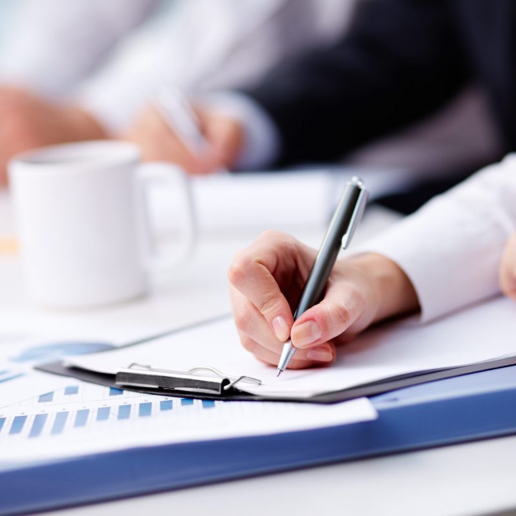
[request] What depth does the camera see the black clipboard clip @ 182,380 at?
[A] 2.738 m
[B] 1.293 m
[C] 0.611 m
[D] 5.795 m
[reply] C
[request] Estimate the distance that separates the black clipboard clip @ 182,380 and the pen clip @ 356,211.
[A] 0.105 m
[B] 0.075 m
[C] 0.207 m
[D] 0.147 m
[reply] D
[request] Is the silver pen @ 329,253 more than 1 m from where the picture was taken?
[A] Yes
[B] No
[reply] B
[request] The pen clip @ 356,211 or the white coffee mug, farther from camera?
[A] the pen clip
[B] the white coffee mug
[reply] B
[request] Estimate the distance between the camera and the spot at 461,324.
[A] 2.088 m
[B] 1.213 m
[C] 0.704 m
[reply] C
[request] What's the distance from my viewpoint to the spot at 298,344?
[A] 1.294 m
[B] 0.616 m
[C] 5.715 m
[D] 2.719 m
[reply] B
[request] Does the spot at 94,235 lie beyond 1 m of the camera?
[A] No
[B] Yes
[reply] A
